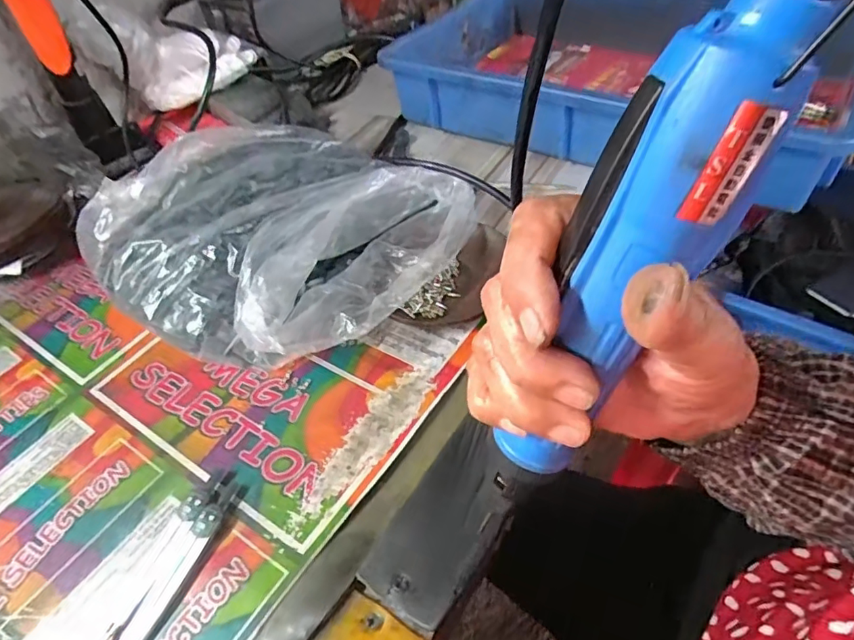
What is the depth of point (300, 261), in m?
0.41
